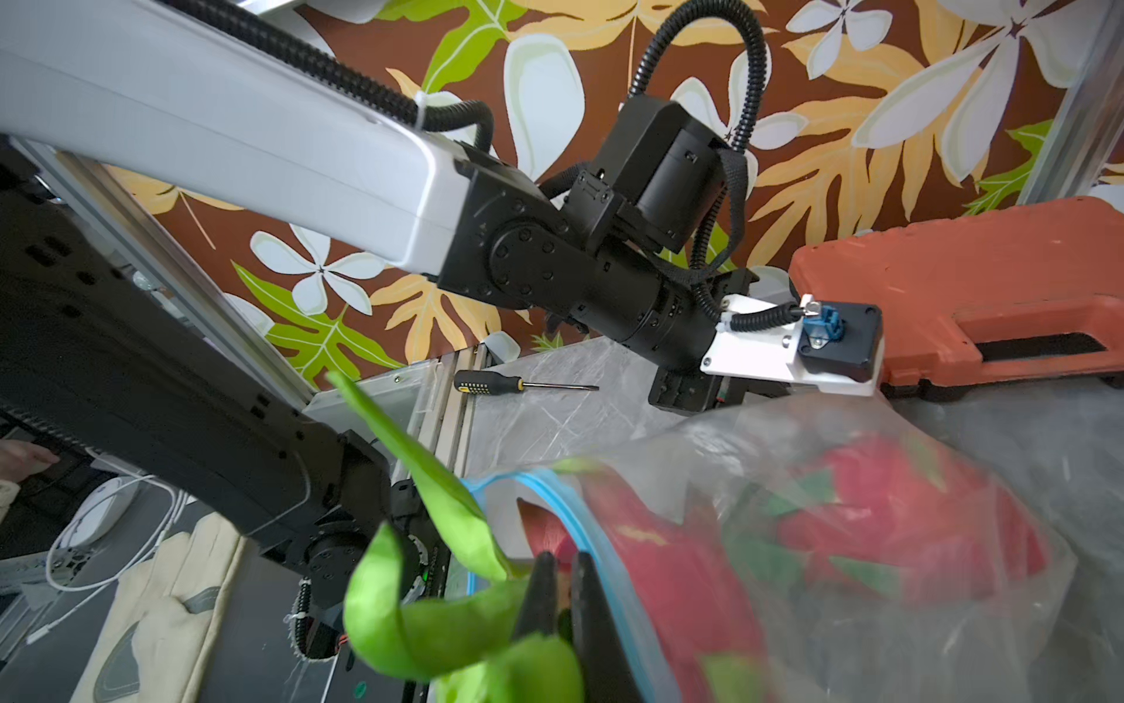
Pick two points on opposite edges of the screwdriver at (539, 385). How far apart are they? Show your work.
Actual size: about 19.0 cm
Endpoints: (453, 381), (599, 389)
Apparent size = sqrt((599 - 453)^2 + (389 - 381)^2) = 146 px
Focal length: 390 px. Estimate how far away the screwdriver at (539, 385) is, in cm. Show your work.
Depth = focal length * actual size / apparent size = 390 * 19.0 / 146 = 50.8 cm
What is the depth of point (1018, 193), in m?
0.49
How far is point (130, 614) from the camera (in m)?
0.40
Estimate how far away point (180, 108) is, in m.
0.14
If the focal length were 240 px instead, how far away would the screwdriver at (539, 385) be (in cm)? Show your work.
Depth = focal length * actual size / apparent size = 240 * 19.0 / 146 = 31.2 cm
